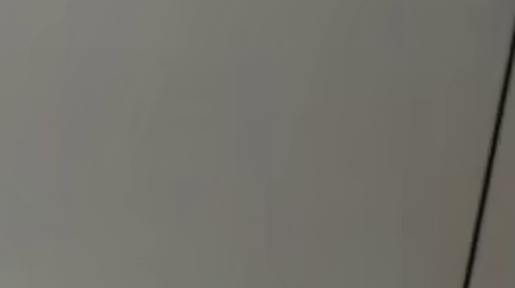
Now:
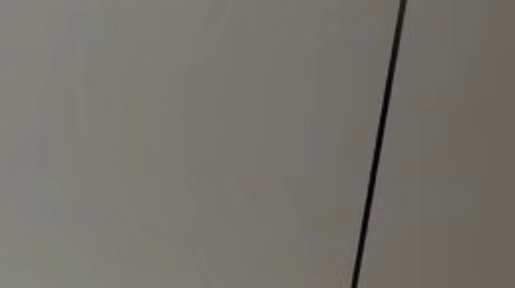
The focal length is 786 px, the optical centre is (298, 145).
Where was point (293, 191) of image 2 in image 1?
[389, 245]
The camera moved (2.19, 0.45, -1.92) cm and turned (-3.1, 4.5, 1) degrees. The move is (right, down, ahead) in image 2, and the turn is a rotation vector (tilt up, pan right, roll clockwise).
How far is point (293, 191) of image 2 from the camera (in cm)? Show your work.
Same point in image 1: (389, 245)
Lens distortion: small
Corrected for the turn = (389, 245) rotated by (3.1, -4.5, -1) degrees = (328, 201)
Shift in x = 328 − 293 = 35 px
Pixels from centre = 328 − 298 = 30 px
Depth = (focal length × move right − pixels from centre × move ahead) / shift = (786 × 2.19 − 30 × (-1.92)) / 35 = (1721.34 − (-57.6)) / 35 = 1778.94 / 35 = 50.8 cm
